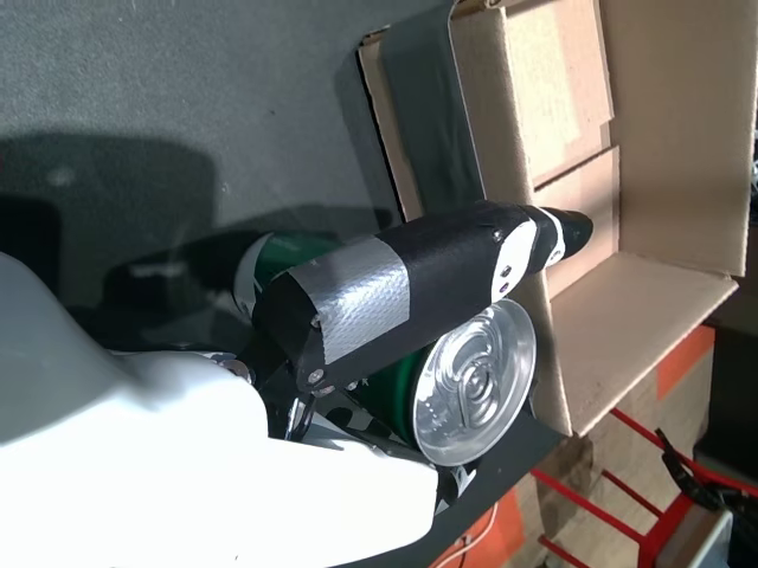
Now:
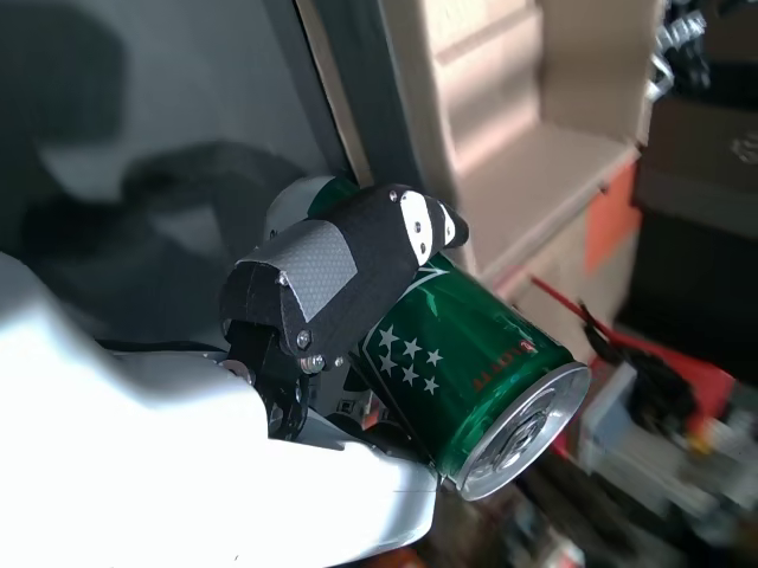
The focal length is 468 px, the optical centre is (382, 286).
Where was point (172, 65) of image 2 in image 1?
[263, 210]
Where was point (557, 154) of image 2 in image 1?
[646, 288]
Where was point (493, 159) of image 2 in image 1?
[574, 292]
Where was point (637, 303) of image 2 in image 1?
[723, 433]
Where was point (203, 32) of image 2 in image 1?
[294, 180]
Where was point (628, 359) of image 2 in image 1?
[723, 501]
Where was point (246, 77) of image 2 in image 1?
[332, 219]
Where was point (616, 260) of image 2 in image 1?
[692, 384]
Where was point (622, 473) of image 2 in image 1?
out of view
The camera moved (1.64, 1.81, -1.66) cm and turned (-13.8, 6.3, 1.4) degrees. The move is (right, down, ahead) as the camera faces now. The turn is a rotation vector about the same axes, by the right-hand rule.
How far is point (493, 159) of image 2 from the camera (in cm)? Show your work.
In image 1: (574, 292)
Lens distortion: small
With the camera's turn undone = (574, 292) rotated by (13.8, -6.3, -1.4) degrees = (519, 175)
Parallax in x = 519 − 493 = 26 px
Pixels from centre = 519 − 382 = 137 px
Depth = (focal length × move right − pixels from centre × move ahead) ÷ parallax = (468 × 1.64 − 137 × (-1.66)) ÷ 26 = (767.52 − (-227.42)) ÷ 26 = 994.94 ÷ 26 = 38.3 cm
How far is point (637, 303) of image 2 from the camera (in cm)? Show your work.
In image 1: (723, 433)
Lens distortion: small
With the camera's turn undone = (723, 433) rotated by (13.8, -6.3, -1.4) degrees = (640, 303)
Parallax in x = 640 − 637 = 3 px, too small to triangulate
Depth ≈ 336.2 cm
